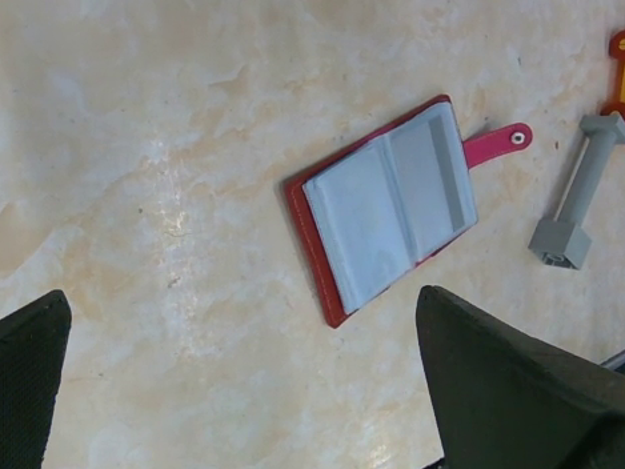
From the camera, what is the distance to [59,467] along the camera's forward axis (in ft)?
0.938

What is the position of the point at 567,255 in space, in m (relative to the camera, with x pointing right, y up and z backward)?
(0.205, -0.017, -0.493)

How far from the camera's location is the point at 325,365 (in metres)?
0.390

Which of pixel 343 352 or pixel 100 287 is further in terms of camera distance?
pixel 343 352

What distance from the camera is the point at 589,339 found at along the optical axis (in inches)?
23.42

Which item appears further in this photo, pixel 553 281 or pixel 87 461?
pixel 553 281

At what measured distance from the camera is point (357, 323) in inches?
15.86

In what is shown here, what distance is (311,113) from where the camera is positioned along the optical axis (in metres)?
0.358

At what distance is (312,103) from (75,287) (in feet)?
0.585

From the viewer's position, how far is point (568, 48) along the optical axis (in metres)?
0.516

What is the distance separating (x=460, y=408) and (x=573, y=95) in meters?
0.479

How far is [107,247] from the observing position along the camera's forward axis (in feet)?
0.944

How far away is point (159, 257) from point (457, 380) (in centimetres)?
21.6

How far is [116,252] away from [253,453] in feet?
0.527

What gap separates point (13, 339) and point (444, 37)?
1.263ft

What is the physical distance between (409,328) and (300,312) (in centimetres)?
10.4

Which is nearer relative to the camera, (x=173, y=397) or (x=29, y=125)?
(x=29, y=125)

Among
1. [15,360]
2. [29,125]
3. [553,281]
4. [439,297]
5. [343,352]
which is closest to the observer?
[15,360]

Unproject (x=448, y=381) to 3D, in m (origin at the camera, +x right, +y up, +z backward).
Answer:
(0.029, -0.032, -0.130)

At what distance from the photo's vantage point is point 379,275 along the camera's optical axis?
0.395 metres

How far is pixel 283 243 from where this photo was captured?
0.356 meters

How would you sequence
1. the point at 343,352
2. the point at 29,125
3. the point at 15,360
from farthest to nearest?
the point at 343,352 > the point at 29,125 > the point at 15,360

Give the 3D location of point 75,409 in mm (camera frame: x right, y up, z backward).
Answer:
(-123, -91, -287)
